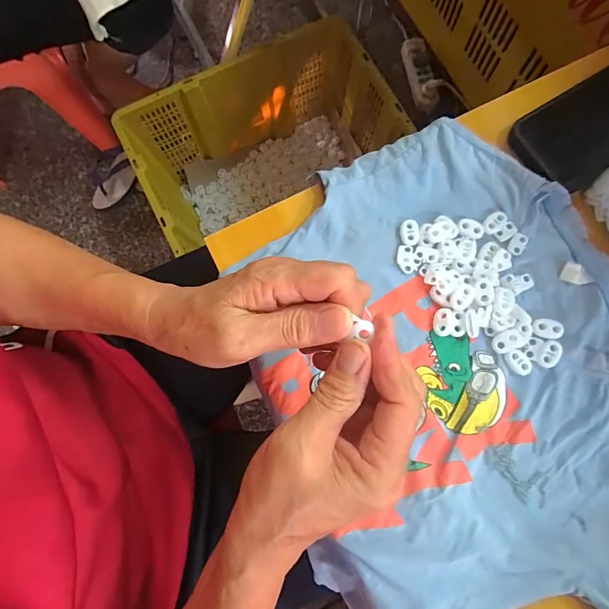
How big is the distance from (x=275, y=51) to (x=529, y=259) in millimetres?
629

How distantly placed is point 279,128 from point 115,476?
81.4 centimetres

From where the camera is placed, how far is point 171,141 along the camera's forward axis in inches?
30.94

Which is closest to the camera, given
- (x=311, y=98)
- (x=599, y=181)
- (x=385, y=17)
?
(x=599, y=181)

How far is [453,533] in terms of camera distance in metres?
0.268

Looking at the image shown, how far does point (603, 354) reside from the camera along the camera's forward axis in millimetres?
291

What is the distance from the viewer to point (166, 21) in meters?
0.567

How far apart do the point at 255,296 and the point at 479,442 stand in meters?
0.214

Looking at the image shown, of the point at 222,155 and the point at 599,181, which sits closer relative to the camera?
the point at 599,181

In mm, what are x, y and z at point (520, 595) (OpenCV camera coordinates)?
(153, 207, 258)

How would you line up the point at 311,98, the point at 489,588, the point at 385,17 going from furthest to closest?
the point at 385,17 → the point at 311,98 → the point at 489,588

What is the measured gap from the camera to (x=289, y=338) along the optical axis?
19.5 cm

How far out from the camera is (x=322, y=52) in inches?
28.75

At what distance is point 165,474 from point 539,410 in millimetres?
320

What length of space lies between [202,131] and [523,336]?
749 mm

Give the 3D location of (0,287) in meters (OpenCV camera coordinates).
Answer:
(-0.211, -0.012, 0.265)

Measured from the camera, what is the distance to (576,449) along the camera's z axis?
28.0 centimetres

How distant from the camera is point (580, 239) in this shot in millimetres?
309

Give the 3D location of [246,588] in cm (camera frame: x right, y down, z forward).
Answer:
(-3.0, 14.6, 19.1)

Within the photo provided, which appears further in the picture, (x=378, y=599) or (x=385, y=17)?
(x=385, y=17)

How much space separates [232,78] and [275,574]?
0.786 metres

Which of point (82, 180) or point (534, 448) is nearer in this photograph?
point (534, 448)

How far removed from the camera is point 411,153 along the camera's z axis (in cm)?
32.9
